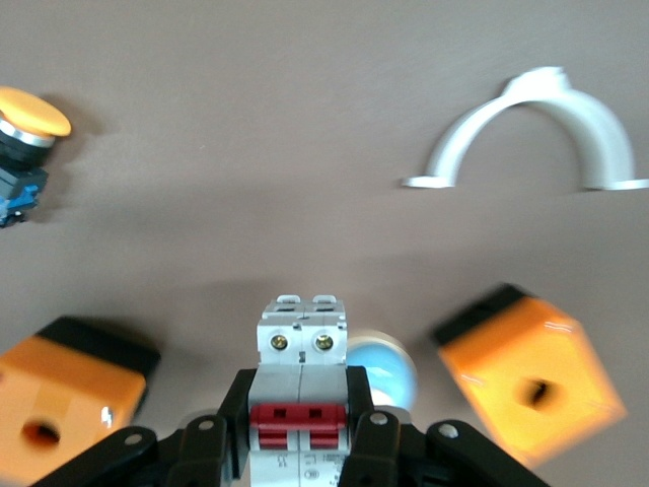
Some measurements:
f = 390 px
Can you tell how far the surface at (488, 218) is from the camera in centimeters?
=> 27.5
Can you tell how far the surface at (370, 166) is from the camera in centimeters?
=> 26.2
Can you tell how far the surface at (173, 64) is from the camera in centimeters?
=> 24.1
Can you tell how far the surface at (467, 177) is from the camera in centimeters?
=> 26.7
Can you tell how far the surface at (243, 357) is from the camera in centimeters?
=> 29.2
